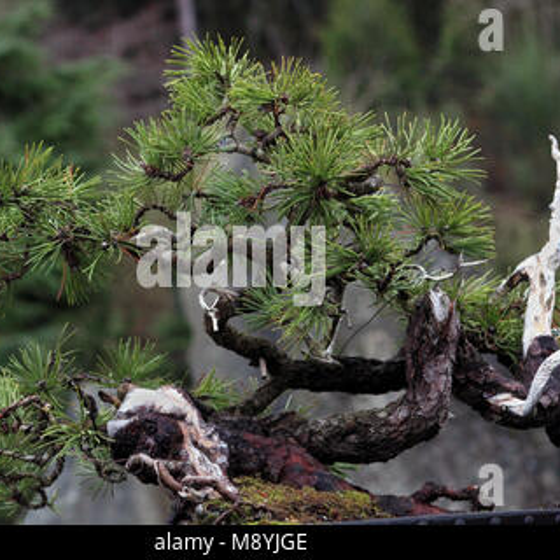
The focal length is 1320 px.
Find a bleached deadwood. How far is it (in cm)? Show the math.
Position in the image: (545, 259)
Edge pixels: (525, 354), (555, 139)
Size in the image = √((555 − 525)² + (354 − 139)²) = 217 px
Actual size ≈ 18.4 cm
Depth = focal length × actual size / size in the image = 1320 × 18.4 / 217 = 111.9 cm
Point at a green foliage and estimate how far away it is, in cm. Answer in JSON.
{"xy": [191, 175], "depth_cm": 111.4}
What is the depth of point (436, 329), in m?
1.072
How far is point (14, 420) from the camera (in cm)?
109.9
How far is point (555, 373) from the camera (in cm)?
109.4
